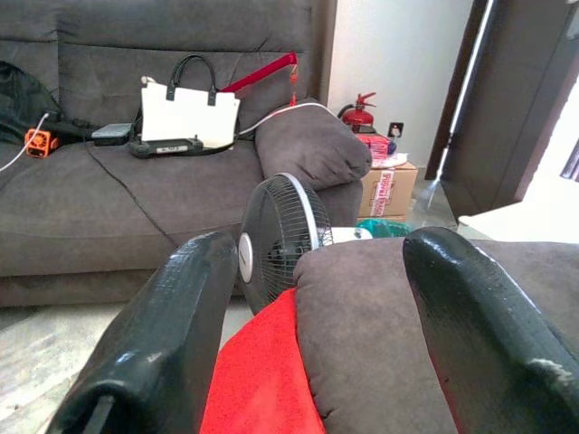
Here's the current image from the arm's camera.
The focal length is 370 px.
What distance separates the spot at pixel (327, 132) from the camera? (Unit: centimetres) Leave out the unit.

96.2

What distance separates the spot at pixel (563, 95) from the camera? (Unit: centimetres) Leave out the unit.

105.0

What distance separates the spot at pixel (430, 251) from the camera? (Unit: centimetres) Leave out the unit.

8.7

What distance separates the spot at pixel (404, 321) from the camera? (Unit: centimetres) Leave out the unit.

41.4

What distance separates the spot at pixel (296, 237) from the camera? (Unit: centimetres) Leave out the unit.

68.0

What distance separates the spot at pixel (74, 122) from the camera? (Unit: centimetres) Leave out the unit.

113.9

